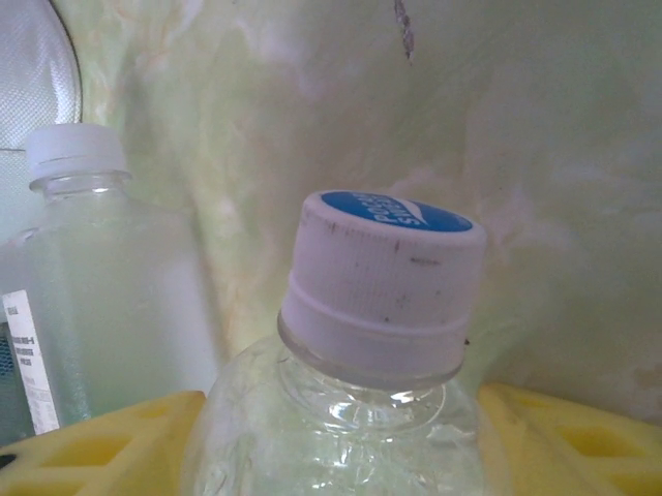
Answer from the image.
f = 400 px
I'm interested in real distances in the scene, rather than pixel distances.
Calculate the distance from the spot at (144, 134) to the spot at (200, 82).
Roughly 4.7 cm
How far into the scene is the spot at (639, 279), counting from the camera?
Roughly 6.9 cm
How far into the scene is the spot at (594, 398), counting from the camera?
Roughly 7.7 cm
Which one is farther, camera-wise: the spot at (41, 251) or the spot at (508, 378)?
The spot at (41, 251)
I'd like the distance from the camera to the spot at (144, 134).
Roughly 17.0 cm
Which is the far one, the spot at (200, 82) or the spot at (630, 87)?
The spot at (200, 82)
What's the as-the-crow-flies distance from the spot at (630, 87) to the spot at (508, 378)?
Roughly 6.0 cm
